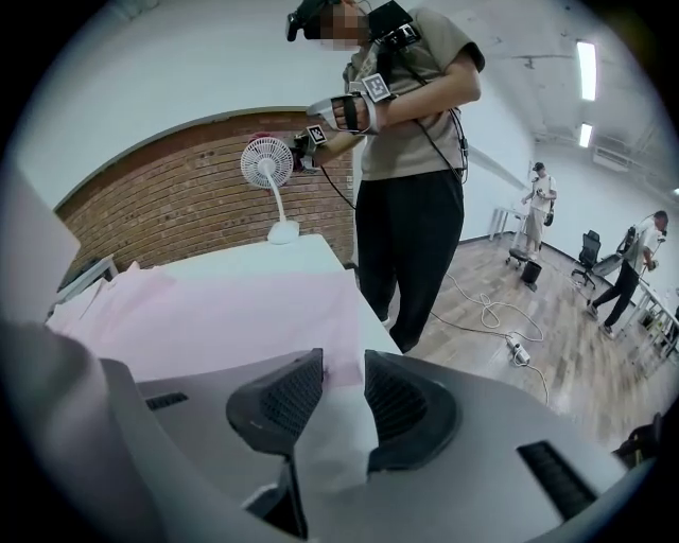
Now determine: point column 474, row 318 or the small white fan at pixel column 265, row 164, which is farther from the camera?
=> point column 474, row 318
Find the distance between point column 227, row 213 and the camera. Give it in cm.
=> 101
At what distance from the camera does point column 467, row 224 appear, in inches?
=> 82
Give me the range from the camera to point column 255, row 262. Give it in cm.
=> 27
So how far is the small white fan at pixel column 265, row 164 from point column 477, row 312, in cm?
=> 164
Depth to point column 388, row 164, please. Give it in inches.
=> 18
